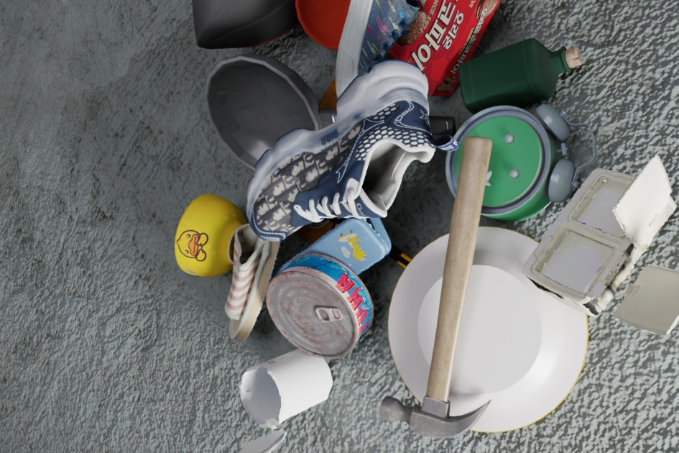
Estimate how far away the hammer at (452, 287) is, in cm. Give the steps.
Opposite edges: (491, 140), (401, 422)
Real size across the line of sight ≈ 32.0 cm
Apparent size = √((491 - 401)² + (422 - 140)²) = 296 px
Focal length ≈ 660 px
Distance = focal length · real size / apparent size = 660 · 32.0 / 296 = 71.4 cm
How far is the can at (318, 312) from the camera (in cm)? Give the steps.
Opposite edges: (273, 277), (354, 348)
Real size across the line of sight ≈ 13.3 cm
Apparent size = √((354 - 273)² + (348 - 277)²) = 108 px
Distance = focal length · real size / apparent size = 660 · 13.3 / 108 = 81.3 cm
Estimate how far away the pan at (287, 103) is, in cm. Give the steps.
Opposite edges: (234, 154), (452, 117)
Real size across the line of sight ≈ 28.1 cm
Apparent size = √((452 - 234)² + (154 - 117)²) = 221 px
Distance = focal length · real size / apparent size = 660 · 28.1 / 221 = 83.9 cm
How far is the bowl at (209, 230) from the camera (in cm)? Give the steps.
Opposite edges: (219, 196), (195, 275)
Real size across the line of sight ≈ 11.7 cm
Apparent size = √((219 - 195)² + (275 - 196)²) = 83 px
Distance = focal length · real size / apparent size = 660 · 11.7 / 83 = 93.0 cm
